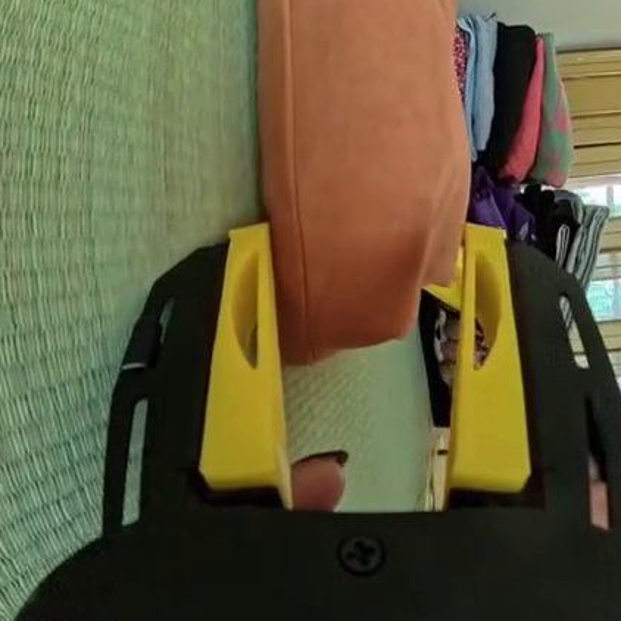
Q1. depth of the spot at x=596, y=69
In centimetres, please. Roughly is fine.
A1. It's 114 centimetres away.

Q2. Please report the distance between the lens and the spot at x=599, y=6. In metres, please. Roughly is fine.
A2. 0.85 metres, roughly.

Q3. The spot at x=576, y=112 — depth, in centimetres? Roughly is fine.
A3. It's roughly 120 centimetres from the lens.

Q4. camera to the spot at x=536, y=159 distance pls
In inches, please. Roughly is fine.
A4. Estimated at 38 inches.

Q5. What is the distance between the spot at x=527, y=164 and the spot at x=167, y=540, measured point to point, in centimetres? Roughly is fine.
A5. About 117 centimetres, straight-line.

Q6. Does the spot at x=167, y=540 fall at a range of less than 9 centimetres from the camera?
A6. Yes

